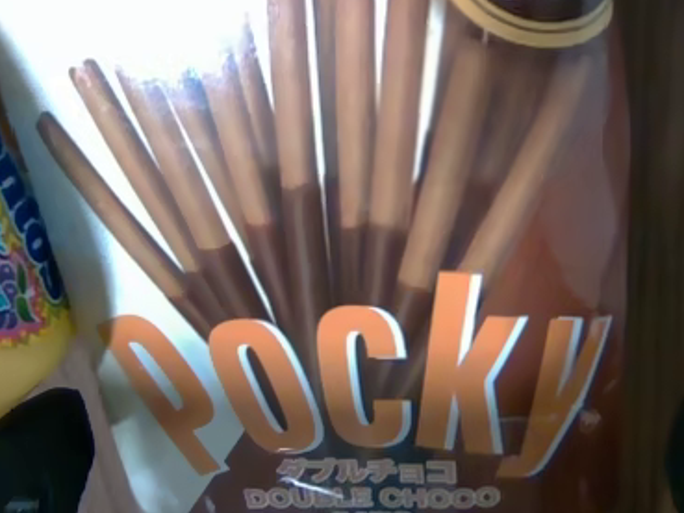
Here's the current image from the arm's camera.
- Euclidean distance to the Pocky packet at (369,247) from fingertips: 1.7 inches
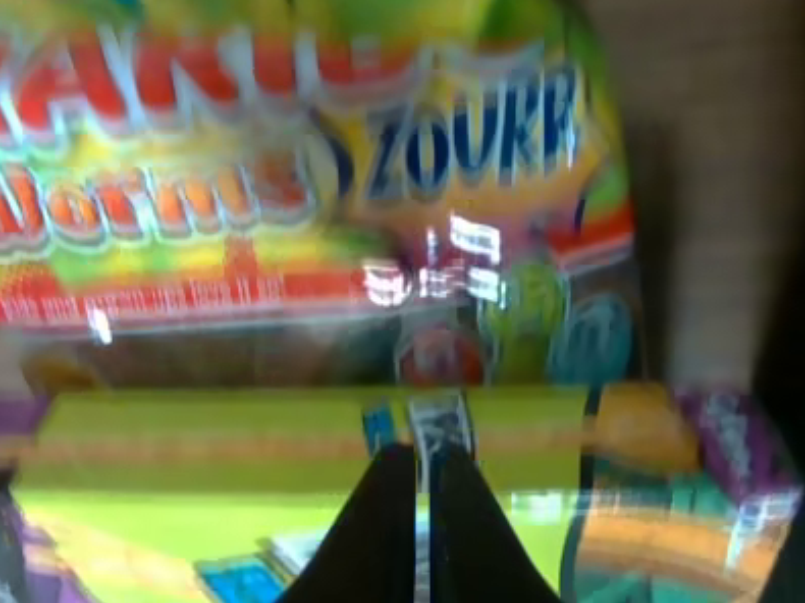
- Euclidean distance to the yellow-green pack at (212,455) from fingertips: 1.6 inches
